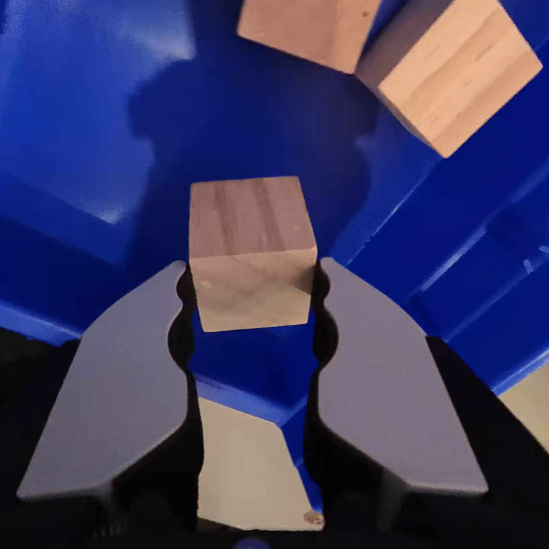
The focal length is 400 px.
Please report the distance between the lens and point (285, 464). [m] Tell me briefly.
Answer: It's 0.340 m away.
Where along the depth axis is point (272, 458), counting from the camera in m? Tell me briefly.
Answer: The camera is 0.332 m from point (272, 458).
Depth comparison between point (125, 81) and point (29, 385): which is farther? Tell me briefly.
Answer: Looks like point (125, 81).
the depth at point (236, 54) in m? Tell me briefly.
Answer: Looks like 0.161 m.
